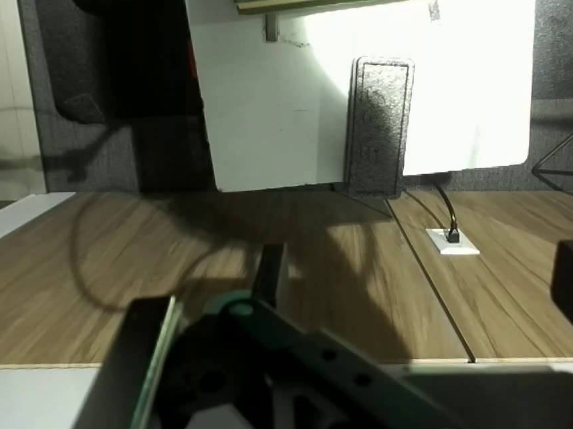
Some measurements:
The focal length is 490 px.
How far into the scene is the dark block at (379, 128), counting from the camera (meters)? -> Relative to the camera, the dark block at (379, 128) sits at a depth of 0.448 meters.
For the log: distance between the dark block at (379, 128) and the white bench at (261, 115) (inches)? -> A straight line from the dark block at (379, 128) to the white bench at (261, 115) would be 4.3 inches long.
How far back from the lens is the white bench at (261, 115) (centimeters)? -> The white bench at (261, 115) has a depth from the camera of 45.2 centimeters.
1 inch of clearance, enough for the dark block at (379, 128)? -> No
